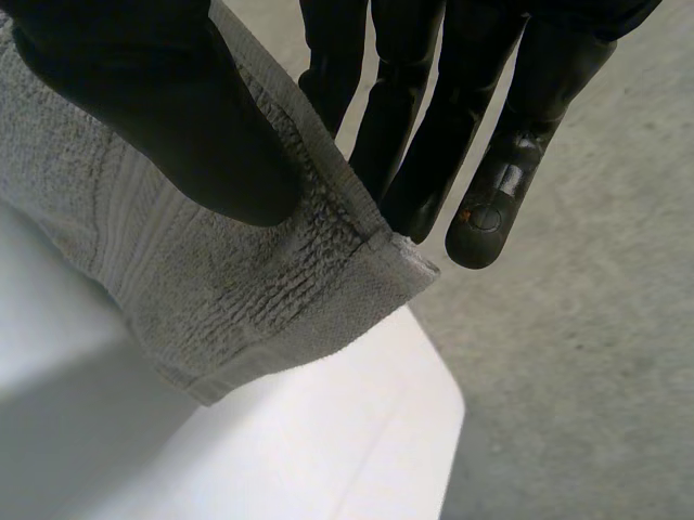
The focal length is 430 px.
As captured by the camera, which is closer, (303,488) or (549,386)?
(303,488)

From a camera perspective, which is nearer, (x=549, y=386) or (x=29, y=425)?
(x=29, y=425)

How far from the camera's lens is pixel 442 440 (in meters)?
0.61

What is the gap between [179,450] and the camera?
0.30 meters

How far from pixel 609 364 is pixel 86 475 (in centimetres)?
70.1

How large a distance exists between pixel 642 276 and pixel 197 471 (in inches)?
25.13

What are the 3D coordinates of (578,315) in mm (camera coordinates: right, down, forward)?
(368, 93, 664)

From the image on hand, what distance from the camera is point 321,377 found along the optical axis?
18.28 inches

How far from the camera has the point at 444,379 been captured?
72.4 cm

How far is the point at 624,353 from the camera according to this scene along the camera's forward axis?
0.65m

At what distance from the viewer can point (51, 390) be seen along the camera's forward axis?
10.54 inches

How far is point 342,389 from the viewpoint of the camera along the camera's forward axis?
1.582 feet

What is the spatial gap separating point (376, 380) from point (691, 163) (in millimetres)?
513

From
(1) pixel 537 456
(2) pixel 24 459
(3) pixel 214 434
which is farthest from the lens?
(1) pixel 537 456

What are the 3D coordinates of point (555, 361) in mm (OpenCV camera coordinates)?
(346, 171, 691)

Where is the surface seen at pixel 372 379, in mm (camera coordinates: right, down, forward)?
(37, 158, 546)

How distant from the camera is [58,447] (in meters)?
0.26

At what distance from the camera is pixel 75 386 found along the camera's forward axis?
27.8 cm

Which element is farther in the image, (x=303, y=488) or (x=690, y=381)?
(x=690, y=381)

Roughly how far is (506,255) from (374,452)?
0.38 m

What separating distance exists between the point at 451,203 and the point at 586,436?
44.3cm

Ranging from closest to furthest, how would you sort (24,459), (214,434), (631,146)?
1. (24,459)
2. (214,434)
3. (631,146)

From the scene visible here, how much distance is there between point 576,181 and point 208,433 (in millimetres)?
592
